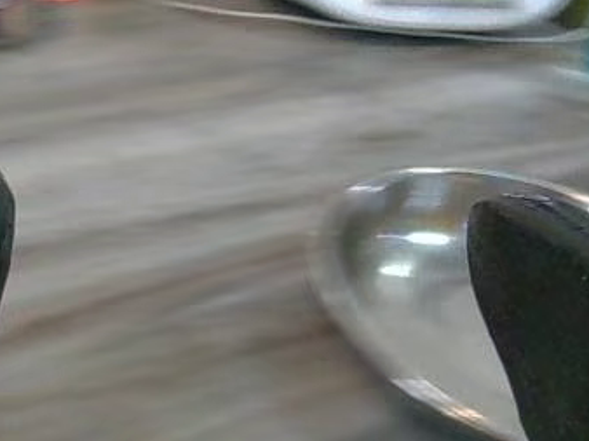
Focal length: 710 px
the surface at column 509, row 201 distance from viewpoint	0.10 m
the surface at column 18, row 124 distance to camera	0.35 m
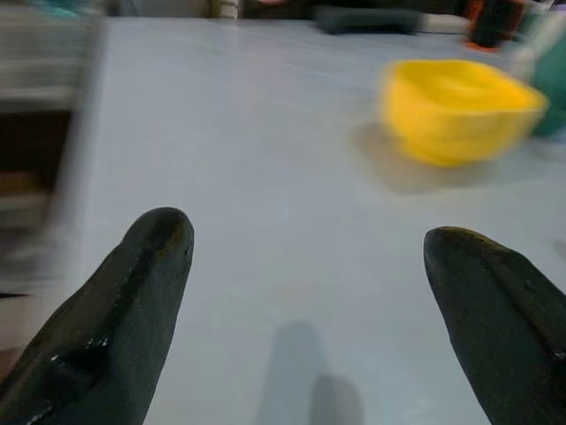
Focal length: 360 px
the surface at column 373, row 403 distance from viewpoint	0.14 m
the surface at column 298, row 374 distance to camera	0.15 m
